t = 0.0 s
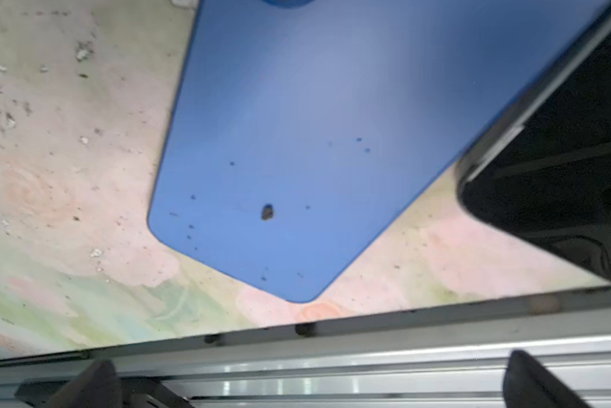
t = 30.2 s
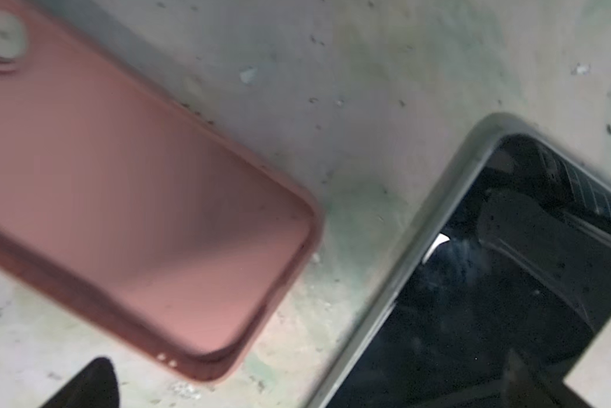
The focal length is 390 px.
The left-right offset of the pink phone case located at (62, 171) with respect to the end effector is 7.9cm left.
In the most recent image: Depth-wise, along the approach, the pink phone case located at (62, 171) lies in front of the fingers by 5.4cm.
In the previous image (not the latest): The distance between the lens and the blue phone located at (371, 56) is 8.8cm.
